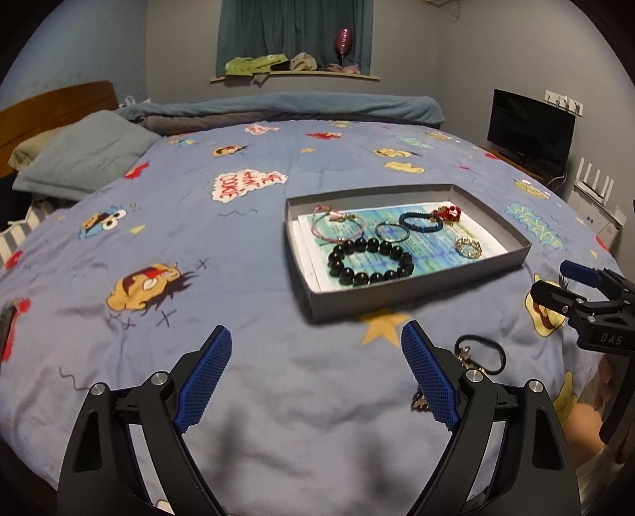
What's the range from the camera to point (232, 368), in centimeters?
16.7
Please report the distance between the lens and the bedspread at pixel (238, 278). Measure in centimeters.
24.7
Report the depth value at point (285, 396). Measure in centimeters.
15.8
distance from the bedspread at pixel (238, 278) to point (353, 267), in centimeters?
12.1
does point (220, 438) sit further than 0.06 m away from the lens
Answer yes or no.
yes
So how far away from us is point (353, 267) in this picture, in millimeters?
258
